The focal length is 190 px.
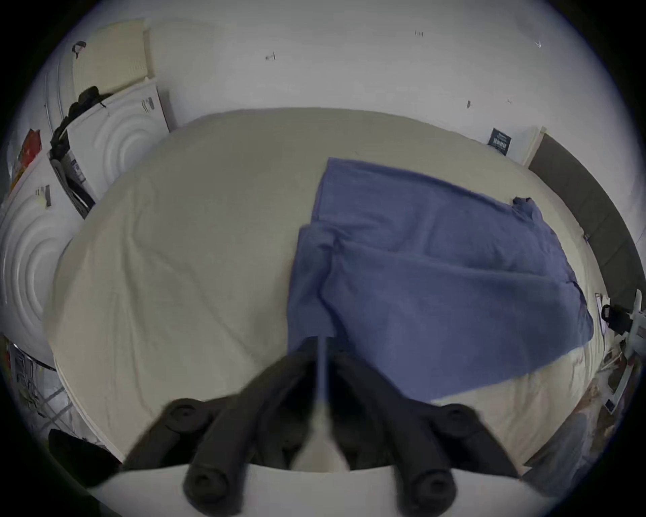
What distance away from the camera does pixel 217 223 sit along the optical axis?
22.3 centimetres

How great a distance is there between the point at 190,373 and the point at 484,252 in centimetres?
37.0

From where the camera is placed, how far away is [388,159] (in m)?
0.338

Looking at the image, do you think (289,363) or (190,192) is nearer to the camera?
(289,363)

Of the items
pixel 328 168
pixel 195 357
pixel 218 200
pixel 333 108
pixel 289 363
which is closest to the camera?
pixel 289 363

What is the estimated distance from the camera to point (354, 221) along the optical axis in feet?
0.716

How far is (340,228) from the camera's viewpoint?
211mm

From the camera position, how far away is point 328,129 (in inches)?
17.08

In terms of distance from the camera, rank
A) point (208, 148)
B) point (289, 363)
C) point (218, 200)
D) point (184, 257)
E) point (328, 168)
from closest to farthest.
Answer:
point (289, 363), point (184, 257), point (218, 200), point (328, 168), point (208, 148)

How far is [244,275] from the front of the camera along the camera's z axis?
0.183 m

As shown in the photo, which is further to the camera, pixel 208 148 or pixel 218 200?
pixel 208 148

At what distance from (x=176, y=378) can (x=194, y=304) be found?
0.078 meters

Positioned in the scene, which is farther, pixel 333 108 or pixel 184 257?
pixel 333 108

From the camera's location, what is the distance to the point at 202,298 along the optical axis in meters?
0.165

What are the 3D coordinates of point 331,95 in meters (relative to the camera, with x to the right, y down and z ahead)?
(0.034, -0.749, 0.663)

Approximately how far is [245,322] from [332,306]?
0.261 feet

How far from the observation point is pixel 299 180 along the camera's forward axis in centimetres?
27.7

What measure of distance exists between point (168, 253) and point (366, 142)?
443mm

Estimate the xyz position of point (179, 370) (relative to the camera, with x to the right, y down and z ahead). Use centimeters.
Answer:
(-13.2, 10.2, 12.2)

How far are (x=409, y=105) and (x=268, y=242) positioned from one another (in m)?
0.961

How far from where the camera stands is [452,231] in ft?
0.732

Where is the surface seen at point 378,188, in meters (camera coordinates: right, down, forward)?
(0.081, -0.105, 0.263)

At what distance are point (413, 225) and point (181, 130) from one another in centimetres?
95.7
